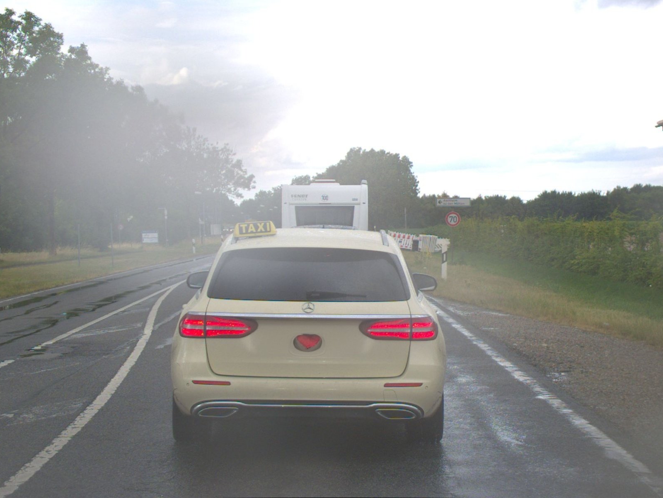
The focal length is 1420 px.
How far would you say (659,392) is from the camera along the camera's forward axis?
43.1 ft

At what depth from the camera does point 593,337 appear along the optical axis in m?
20.2

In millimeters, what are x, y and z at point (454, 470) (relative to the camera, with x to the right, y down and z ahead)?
(756, 1348, 8717)

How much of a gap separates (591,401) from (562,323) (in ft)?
32.5

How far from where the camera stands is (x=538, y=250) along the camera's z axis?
53.7 metres

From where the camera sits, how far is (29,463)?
9.08 meters

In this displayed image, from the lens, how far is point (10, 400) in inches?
474

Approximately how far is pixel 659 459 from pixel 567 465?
663mm

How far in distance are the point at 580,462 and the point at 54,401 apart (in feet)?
16.1

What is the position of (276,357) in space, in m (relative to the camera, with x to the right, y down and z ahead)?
(-0.34, 0.66, 8.68)

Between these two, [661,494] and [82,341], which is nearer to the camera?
[661,494]

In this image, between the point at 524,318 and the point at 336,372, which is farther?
the point at 524,318

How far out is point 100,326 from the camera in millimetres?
20964

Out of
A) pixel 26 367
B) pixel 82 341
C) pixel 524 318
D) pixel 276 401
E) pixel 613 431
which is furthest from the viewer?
pixel 524 318

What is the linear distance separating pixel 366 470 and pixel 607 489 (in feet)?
4.71

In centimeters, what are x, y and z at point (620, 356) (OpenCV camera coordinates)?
(367, 135, 1806)

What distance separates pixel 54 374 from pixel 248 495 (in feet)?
22.3

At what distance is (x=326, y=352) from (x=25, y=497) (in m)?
2.01

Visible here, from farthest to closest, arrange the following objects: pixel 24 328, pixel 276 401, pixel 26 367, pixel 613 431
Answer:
pixel 24 328, pixel 26 367, pixel 613 431, pixel 276 401

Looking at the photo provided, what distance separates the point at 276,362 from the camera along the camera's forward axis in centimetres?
868

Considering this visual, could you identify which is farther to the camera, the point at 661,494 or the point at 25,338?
the point at 25,338

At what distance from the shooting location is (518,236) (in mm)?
60240

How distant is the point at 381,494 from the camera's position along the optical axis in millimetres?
8506
